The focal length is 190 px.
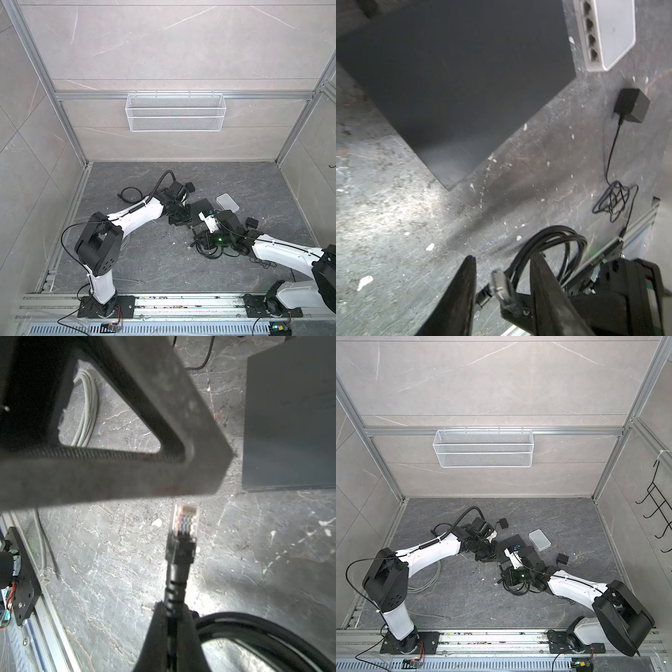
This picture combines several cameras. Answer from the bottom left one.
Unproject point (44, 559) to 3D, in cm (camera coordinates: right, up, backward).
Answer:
(-19.5, -8.2, -30.4)

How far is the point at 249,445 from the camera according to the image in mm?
135

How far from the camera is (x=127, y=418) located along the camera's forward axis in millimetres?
267

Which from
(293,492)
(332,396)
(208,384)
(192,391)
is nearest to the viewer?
(192,391)

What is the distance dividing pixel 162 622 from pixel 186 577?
0.019 m

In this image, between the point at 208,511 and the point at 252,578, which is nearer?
the point at 252,578

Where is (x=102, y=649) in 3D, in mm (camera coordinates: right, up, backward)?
(-73, -154, -215)

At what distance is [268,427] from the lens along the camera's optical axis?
12.9 cm

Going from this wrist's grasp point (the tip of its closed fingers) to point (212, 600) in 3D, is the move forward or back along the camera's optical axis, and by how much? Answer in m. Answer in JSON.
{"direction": "forward", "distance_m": 0.060}

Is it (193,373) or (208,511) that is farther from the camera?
(193,373)

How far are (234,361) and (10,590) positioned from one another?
47.6 centimetres

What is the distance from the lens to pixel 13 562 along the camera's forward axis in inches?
13.99

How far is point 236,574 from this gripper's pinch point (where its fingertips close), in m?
0.075

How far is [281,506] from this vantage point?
138mm

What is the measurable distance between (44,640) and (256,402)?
0.389m

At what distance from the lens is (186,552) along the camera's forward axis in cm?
8.0

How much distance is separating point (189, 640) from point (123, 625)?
0.547 ft

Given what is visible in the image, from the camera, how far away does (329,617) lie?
0.112 metres

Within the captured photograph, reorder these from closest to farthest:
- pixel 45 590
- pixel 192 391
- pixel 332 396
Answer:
pixel 192 391
pixel 332 396
pixel 45 590

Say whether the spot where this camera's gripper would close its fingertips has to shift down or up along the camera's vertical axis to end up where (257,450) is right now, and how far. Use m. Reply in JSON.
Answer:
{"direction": "up", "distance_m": 0.086}

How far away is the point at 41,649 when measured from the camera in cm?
28.4

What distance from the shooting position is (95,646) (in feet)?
0.728

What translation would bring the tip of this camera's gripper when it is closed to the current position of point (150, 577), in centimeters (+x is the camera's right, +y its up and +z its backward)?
(-2.0, -2.1, -10.1)

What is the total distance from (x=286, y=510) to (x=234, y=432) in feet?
0.257

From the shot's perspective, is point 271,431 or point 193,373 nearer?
point 271,431

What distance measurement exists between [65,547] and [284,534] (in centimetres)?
29.7

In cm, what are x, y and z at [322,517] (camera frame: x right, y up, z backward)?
(10.4, -0.8, -12.2)
